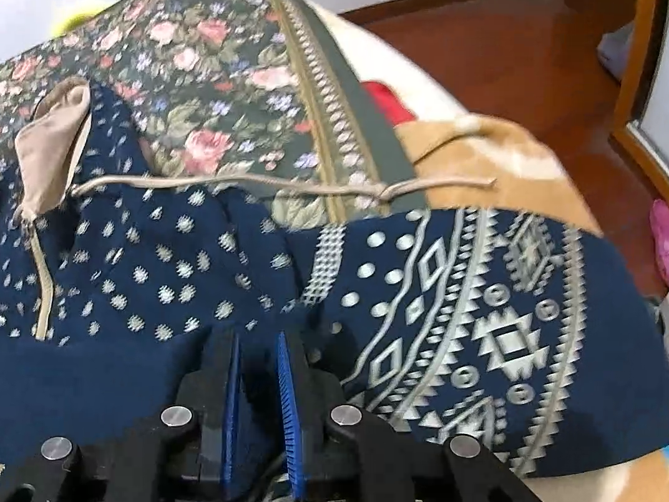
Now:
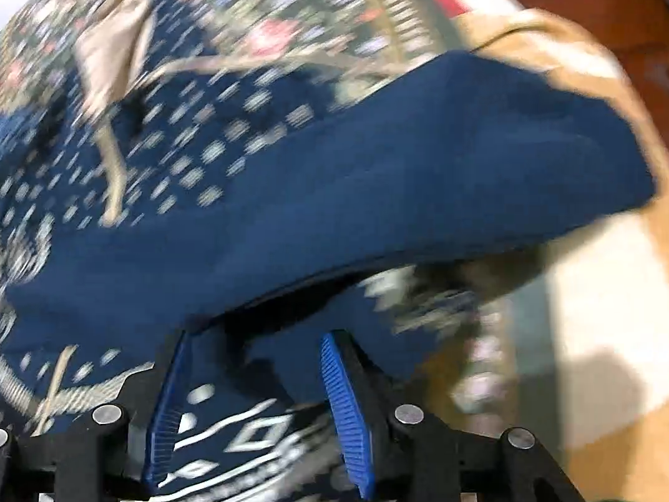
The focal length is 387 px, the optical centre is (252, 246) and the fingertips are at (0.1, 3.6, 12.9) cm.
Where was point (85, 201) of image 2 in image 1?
[16, 309]
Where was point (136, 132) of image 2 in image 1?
[67, 245]
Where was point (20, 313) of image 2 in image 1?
out of view
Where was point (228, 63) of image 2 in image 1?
[157, 183]
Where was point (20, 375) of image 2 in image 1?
out of view
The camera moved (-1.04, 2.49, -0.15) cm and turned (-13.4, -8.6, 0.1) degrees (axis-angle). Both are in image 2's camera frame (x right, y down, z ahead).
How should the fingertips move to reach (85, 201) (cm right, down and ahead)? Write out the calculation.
Same point in image 1: (16, 309)
Lens distortion: too large to triangulate
Estimated depth ≈ 32.4 cm
Right of the camera ≈ -15.1 cm
Down from the camera ≈ -4.1 cm
Offset = (right, down, depth) − fingertips = (-15.1, -4.1, 32.4) − (0.1, 3.6, 12.9) = (-15.2, -7.7, 19.5) cm
Between the fingers? no
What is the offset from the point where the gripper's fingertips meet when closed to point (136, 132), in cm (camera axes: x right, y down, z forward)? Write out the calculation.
Same point in image 1: (67, 245)
Lens distortion: too large to triangulate
Estimated depth ≈ 29.3 cm
Right of the camera ≈ -9.4 cm
Down from the camera ≈ -9.2 cm
Offset = (right, down, depth) − fingertips = (-9.4, -9.2, 29.3) − (0.1, 3.6, 12.9) = (-9.5, -12.8, 16.4) cm
Between the fingers? no
